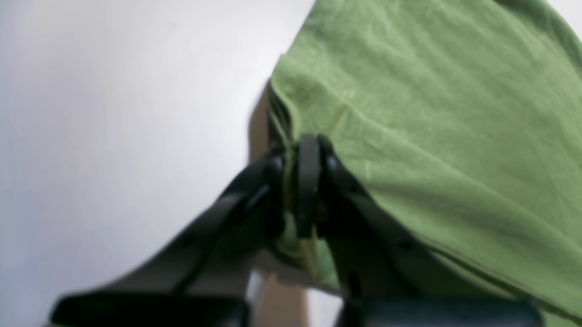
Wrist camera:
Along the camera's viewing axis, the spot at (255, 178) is 8.9 centimeters out.
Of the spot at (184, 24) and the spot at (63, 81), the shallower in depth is the spot at (63, 81).
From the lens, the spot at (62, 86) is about 11.3 centimeters away.
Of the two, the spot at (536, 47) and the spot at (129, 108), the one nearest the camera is the spot at (129, 108).
